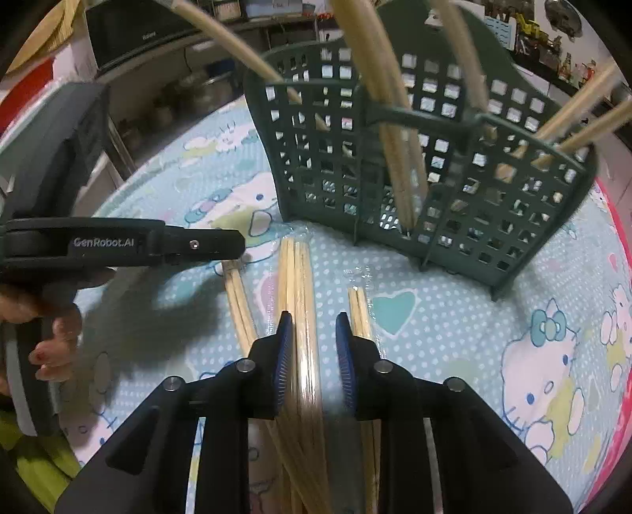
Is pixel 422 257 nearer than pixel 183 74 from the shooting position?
Yes

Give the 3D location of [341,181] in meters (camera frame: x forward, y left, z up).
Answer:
(0.134, -0.016, 0.045)

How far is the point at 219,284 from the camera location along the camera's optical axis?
157mm

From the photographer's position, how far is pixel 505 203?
8.6 cm

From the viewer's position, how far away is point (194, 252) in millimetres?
122

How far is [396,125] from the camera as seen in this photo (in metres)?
0.09

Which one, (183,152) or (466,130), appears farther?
(183,152)

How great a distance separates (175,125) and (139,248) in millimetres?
995

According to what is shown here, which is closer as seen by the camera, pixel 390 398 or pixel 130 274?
pixel 390 398

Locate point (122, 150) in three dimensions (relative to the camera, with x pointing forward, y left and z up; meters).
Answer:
(0.505, 0.579, 0.330)

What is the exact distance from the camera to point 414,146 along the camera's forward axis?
0.10m

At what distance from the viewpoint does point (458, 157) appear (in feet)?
0.28

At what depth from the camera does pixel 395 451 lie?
4.3cm

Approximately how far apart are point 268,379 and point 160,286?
138 millimetres

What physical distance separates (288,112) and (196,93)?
0.89 m

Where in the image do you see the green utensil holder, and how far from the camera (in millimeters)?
[454,178], 94 millimeters

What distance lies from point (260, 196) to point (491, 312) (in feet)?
0.66

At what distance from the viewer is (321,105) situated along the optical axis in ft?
0.32
